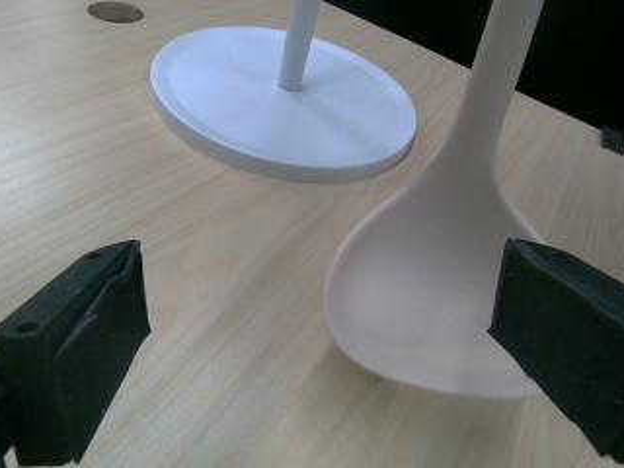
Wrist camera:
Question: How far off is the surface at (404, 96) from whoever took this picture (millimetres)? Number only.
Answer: 361

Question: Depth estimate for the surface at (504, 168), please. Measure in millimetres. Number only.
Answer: 341

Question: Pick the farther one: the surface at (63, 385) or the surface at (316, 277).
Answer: surface at (316, 277)

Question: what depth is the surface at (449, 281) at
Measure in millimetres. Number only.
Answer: 150

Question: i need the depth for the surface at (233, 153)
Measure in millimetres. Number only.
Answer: 261

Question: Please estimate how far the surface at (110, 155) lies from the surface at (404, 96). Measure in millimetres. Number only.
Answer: 239

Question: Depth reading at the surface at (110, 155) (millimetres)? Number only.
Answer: 246

